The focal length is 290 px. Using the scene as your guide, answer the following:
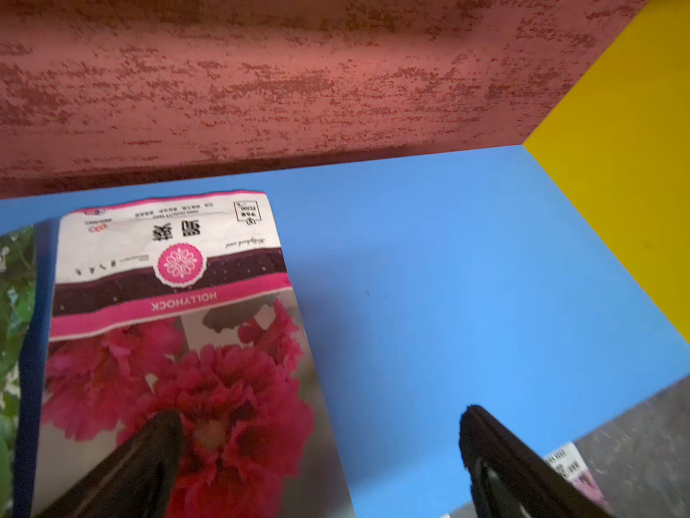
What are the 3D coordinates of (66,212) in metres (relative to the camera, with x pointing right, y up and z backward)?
(-0.154, 0.024, -0.146)

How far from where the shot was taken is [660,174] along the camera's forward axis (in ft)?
0.720

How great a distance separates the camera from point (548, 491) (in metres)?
0.066

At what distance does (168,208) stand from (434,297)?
0.166 meters

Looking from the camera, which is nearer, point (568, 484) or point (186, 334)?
point (568, 484)

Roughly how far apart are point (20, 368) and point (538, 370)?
10.17 inches

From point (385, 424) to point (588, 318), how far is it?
0.532 ft

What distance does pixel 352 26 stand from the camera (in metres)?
0.272

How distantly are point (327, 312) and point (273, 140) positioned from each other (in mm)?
253

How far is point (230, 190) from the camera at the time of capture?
18.2 centimetres

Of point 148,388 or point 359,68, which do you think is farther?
point 359,68

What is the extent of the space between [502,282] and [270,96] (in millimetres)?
267

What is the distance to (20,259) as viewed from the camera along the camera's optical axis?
12.5 centimetres

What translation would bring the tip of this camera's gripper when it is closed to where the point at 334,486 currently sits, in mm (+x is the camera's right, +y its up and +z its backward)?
(3, -40, -28)

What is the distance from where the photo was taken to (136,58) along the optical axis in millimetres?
224

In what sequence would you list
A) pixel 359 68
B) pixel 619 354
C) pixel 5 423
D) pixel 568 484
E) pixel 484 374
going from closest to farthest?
pixel 568 484, pixel 5 423, pixel 484 374, pixel 619 354, pixel 359 68

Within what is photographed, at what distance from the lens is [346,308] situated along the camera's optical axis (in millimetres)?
165

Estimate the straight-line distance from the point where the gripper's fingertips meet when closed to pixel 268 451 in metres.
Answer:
0.044

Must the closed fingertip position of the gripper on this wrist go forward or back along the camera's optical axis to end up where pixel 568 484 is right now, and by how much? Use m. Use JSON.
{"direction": "back", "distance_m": 0.027}

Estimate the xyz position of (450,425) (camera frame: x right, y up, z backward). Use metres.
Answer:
(0.052, -0.078, -0.151)

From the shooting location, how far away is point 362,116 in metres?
0.363

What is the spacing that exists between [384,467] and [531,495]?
0.079 meters

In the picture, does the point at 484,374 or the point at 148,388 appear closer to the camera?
the point at 148,388

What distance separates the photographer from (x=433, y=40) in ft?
1.038

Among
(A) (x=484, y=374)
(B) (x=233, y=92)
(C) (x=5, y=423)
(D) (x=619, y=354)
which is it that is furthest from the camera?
(B) (x=233, y=92)

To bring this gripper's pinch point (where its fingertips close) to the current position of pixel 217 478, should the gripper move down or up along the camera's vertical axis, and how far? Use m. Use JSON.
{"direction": "down", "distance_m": 0.032}

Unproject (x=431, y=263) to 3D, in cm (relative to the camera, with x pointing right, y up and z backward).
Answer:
(5.5, -0.3, -19.6)
